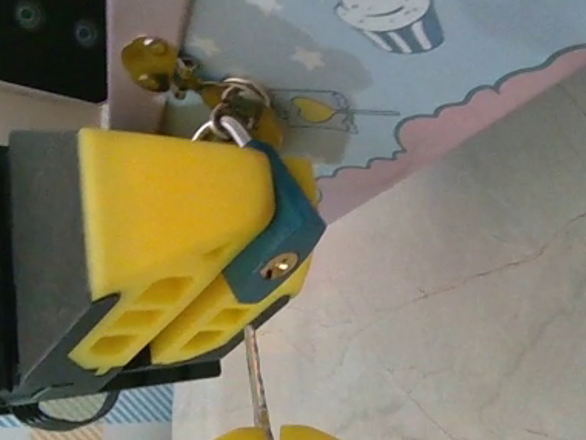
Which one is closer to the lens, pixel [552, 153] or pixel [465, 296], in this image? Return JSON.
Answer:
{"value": "pixel [552, 153]"}
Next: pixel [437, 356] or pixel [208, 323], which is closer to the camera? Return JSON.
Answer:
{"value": "pixel [208, 323]"}
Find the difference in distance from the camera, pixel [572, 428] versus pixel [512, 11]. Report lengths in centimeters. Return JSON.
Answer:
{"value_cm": 6.7}
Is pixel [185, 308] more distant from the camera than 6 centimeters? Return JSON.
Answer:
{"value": true}
